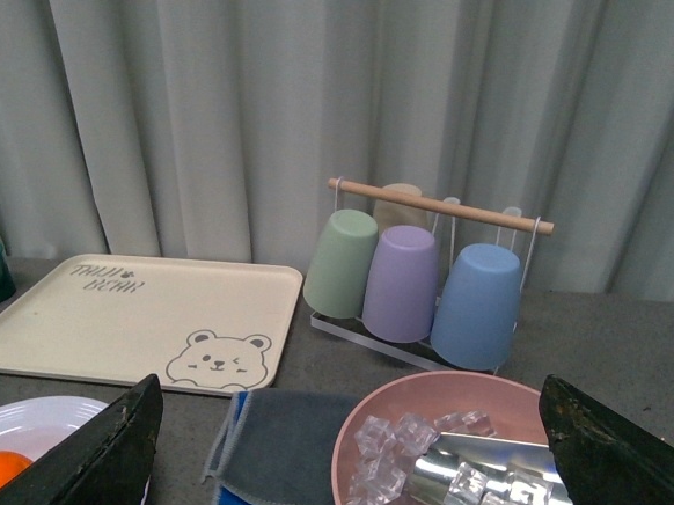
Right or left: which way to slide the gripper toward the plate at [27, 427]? left
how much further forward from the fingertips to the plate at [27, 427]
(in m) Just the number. 0.225
